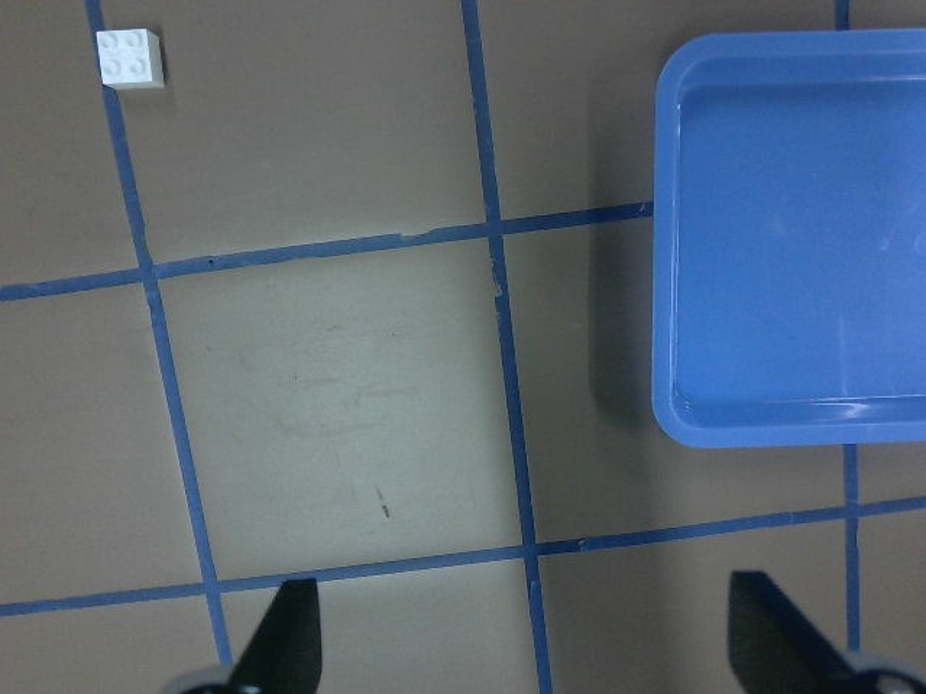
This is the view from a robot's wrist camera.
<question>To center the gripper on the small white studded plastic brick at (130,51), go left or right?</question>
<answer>Left for the small white studded plastic brick at (130,51).</answer>
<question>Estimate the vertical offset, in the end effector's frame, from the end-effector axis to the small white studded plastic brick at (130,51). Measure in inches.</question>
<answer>The gripper's vertical error to the small white studded plastic brick at (130,51), expressed in its own frame, is 8.5 in up.</answer>
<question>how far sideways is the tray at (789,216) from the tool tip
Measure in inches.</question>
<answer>It's 8.1 in to the right.</answer>
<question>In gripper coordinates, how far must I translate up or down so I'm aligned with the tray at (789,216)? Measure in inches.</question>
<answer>For the arm to point straight at the tray at (789,216), its up/down shift in gripper coordinates is 4.5 in up.</answer>
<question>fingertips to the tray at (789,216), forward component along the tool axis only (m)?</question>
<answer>Approx. 0.313 m.</answer>
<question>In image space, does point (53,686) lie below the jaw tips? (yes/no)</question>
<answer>Yes.</answer>
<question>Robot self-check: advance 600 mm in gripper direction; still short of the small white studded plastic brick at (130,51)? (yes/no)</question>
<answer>no</answer>
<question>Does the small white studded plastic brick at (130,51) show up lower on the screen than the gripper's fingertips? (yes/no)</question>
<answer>No.</answer>
